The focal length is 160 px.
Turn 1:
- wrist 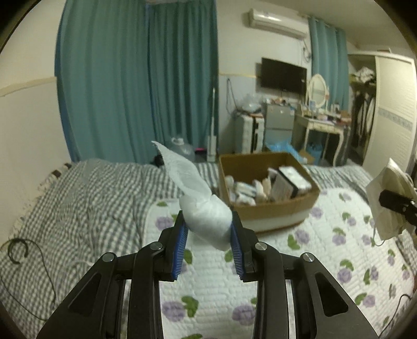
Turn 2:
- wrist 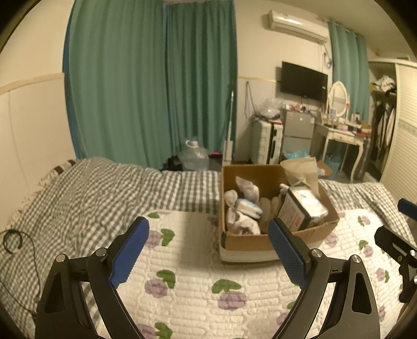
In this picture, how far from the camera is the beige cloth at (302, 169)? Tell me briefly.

Close to 28.0 cm.

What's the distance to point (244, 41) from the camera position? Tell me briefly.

Somewhere near 149.3 cm.

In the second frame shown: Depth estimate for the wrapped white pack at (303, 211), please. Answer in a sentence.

That's 22.5 cm.

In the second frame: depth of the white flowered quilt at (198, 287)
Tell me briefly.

23.7 cm from the camera.

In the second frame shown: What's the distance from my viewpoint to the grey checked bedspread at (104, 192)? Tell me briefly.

Maybe 43.6 cm.

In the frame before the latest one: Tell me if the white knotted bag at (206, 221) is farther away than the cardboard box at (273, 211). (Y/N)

N

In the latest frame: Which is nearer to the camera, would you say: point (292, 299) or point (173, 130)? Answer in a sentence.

Point (292, 299) is closer.

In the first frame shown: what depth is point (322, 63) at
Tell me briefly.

Close to 150.9 cm.

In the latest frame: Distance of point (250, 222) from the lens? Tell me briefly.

Approximately 27.2 cm.

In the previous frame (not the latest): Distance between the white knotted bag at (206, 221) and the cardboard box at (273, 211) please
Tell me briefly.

~24.4 cm

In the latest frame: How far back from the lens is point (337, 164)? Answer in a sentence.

I'd estimate 162.8 cm.

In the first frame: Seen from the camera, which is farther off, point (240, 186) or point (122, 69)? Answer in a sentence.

Point (122, 69) is further.

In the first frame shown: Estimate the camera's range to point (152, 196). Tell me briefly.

46.4 cm, roughly.

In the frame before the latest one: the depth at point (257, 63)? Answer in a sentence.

That's 170.2 cm.

